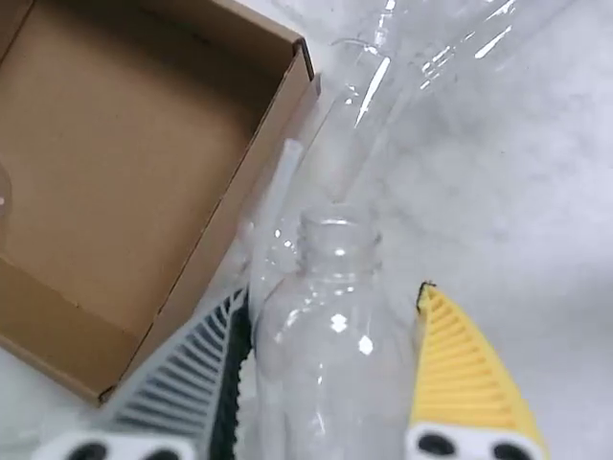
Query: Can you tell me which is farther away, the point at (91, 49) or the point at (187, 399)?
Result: The point at (91, 49)
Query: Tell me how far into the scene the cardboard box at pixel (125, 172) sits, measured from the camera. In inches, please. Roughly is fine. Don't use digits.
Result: Eight inches
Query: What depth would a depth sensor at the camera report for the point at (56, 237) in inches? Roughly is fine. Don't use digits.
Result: Eight inches
